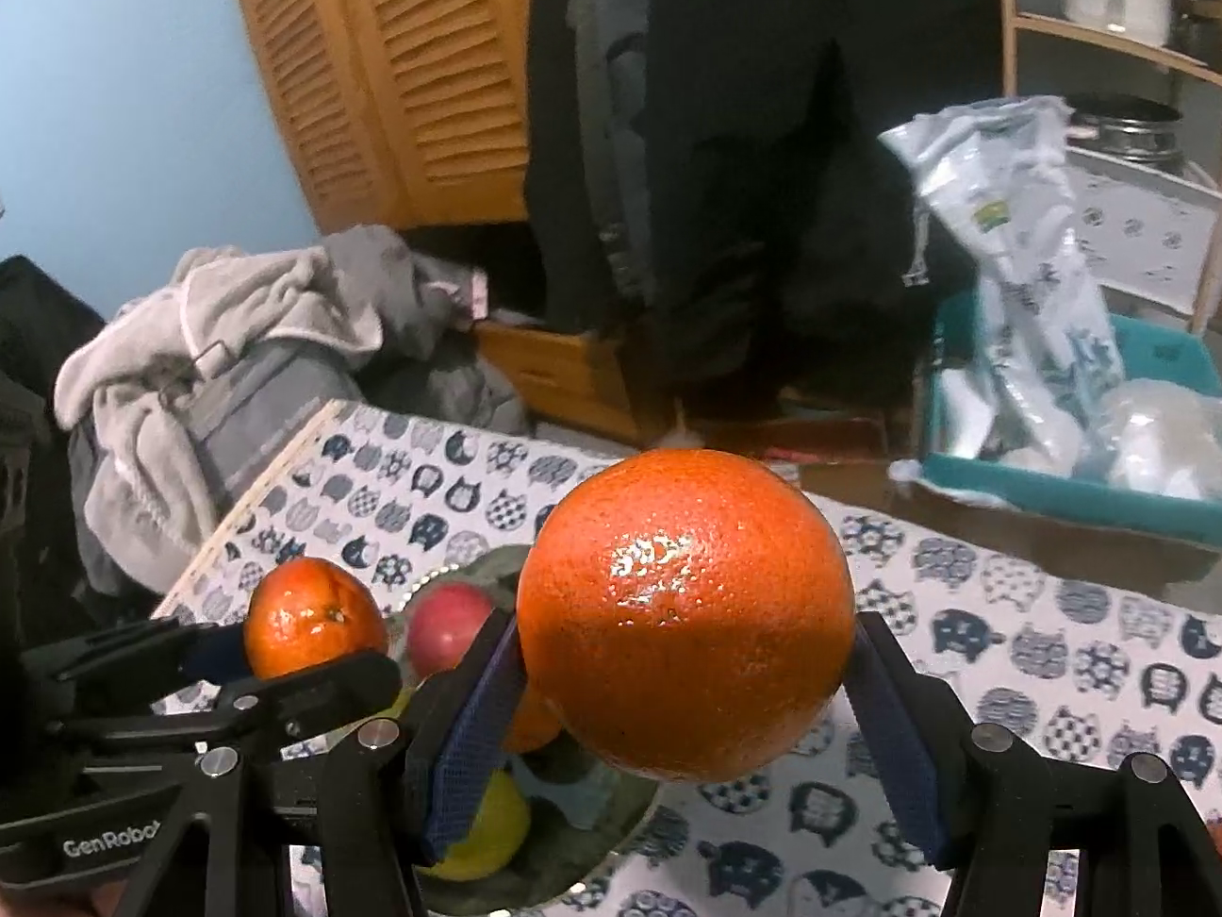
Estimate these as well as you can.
Which is horizontally closer to the image's left edge, the large orange at x=685, y=602 or the small orange at x=308, y=610? Format: JSON
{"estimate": "the small orange"}
In a mirrored copy of the camera image, which side of the large orange at x=685, y=602 would the apple at x=450, y=614 appear on: left or right? Format: JSON
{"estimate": "right"}
Towing the small orange at x=308, y=610 and the apple at x=450, y=614 away from the lens together, is the small orange at x=308, y=610 the trailing one? Format: JSON
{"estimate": "yes"}
A laser rangefinder at the camera fires one pulse that strikes both the apple at x=450, y=614 and the large orange at x=685, y=602. Does the reflection off the apple at x=450, y=614 come back later? Format: JSON
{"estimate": "yes"}
